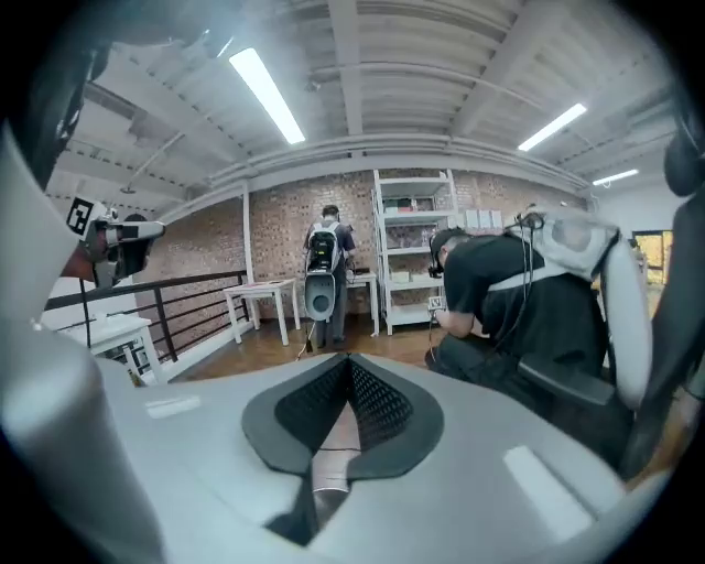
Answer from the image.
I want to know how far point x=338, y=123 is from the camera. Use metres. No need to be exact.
1.7 m
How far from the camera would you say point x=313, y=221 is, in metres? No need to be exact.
2.2 m
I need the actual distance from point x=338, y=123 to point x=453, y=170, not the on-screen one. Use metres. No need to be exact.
1.8 m
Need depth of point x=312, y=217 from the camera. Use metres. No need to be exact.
2.2 m
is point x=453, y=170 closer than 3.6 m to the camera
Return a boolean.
true
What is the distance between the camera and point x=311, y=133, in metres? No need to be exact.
1.8 m
